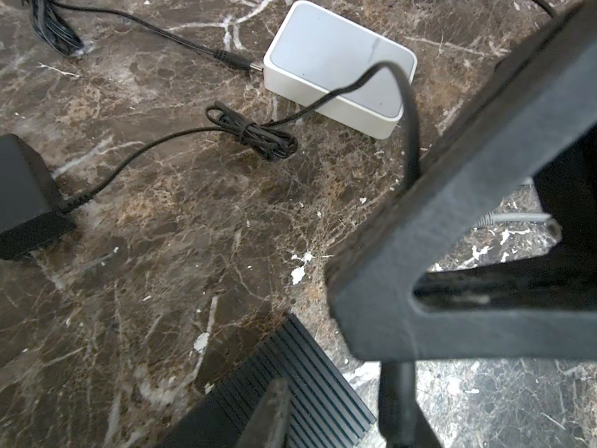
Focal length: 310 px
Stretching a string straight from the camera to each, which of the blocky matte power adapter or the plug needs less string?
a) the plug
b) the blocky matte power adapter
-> a) the plug
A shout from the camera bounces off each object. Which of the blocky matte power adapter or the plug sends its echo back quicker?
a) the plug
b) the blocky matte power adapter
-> a) the plug
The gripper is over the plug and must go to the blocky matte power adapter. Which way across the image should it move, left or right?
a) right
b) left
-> b) left
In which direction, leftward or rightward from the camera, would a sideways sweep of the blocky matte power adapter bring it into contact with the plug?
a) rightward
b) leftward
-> a) rightward
